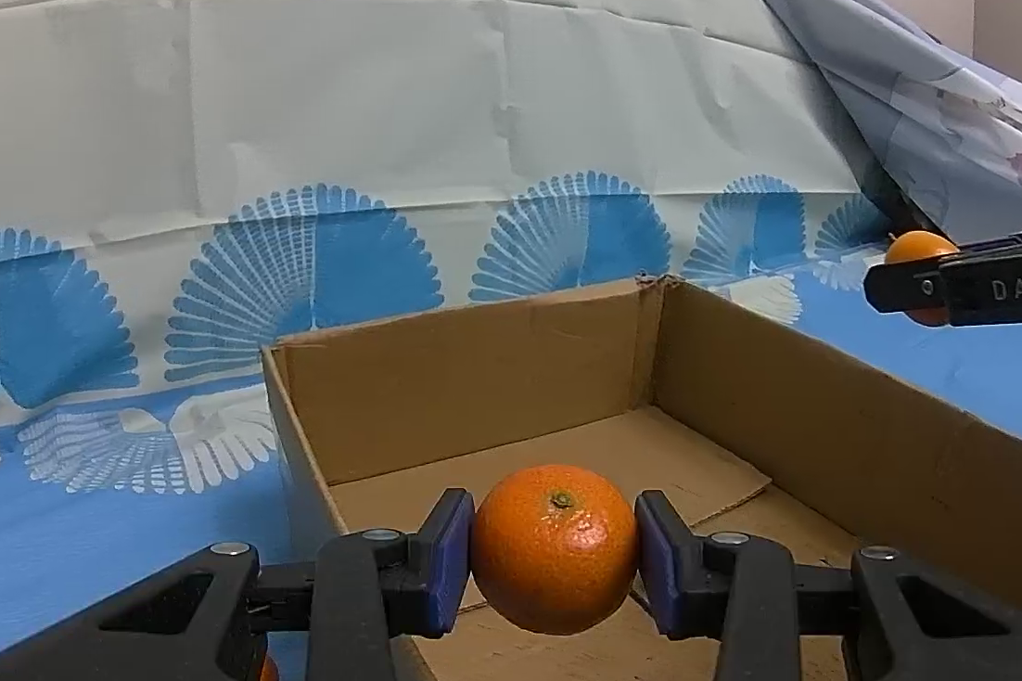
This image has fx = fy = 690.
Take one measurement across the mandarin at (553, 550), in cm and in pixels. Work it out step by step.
Physical size: about 3.5 cm
Edge pixels: (546, 634), (561, 464)
Size in pixels = sqrt((561 - 546)^2 + (634 - 464)^2) = 171 px
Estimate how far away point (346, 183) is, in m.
0.608
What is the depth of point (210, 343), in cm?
55.0
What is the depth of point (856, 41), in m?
0.905
